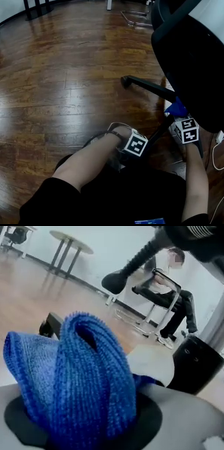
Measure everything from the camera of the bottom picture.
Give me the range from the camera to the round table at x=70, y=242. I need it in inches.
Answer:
61.7 inches
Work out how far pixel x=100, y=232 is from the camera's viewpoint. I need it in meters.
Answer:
1.883 meters
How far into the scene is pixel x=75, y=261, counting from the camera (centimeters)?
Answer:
205.5 centimeters
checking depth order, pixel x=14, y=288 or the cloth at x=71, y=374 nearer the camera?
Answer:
the cloth at x=71, y=374
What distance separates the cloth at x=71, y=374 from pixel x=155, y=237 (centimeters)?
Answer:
16.9 centimeters
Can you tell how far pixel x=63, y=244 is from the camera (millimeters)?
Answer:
1757 millimeters
